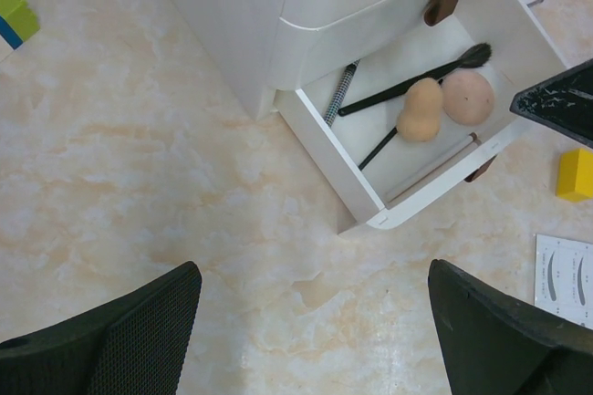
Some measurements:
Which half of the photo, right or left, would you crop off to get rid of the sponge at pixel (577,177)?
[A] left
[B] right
B

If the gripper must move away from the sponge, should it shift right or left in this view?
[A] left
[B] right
A

